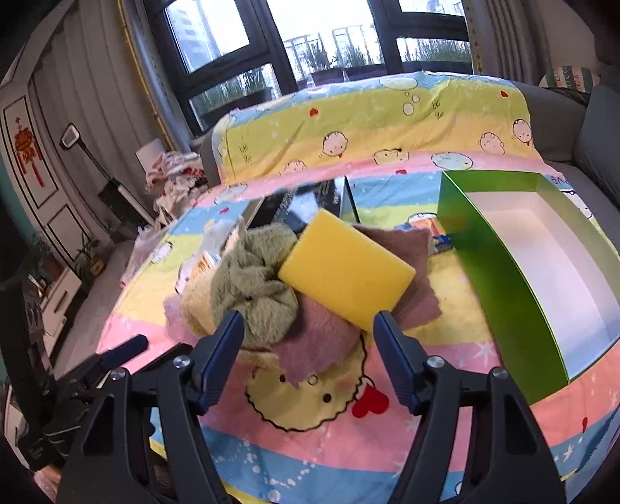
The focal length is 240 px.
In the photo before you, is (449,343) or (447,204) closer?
(449,343)

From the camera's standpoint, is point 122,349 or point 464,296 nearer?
point 122,349

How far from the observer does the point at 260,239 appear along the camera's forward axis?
186mm

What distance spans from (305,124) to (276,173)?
163mm

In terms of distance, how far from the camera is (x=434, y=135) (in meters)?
0.49

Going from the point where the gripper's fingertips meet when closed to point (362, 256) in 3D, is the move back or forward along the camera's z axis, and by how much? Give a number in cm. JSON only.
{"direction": "forward", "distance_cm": 4.2}

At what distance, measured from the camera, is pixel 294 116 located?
585 millimetres

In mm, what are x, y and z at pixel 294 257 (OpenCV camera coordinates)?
(-12, 2, 178)

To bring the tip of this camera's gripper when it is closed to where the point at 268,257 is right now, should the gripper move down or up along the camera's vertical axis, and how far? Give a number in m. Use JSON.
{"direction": "up", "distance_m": 0.034}

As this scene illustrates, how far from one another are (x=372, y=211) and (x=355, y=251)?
0.761 ft

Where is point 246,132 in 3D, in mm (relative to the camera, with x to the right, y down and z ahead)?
(-195, -368, 632)

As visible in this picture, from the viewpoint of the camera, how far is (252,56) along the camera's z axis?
35.65 inches

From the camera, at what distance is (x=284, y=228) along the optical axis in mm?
196

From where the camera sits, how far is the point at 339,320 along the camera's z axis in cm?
18.0

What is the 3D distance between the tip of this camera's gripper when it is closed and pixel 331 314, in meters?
0.05

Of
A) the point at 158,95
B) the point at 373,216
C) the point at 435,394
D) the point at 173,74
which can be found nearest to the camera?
the point at 435,394

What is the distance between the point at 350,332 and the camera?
18.1cm

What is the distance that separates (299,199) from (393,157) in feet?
1.14

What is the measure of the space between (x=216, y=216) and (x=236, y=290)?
0.42 metres

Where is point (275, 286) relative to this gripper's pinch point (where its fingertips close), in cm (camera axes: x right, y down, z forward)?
(-2.7, -1.3, 4.4)

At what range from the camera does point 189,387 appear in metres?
0.06

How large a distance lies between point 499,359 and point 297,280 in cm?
20.4

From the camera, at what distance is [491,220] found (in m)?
0.27

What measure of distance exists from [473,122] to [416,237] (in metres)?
0.52

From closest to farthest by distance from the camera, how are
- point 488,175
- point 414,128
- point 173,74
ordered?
point 488,175 < point 414,128 < point 173,74

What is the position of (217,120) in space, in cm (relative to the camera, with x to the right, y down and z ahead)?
(-58.5, -83.2, 123.4)

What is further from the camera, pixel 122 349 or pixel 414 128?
pixel 414 128
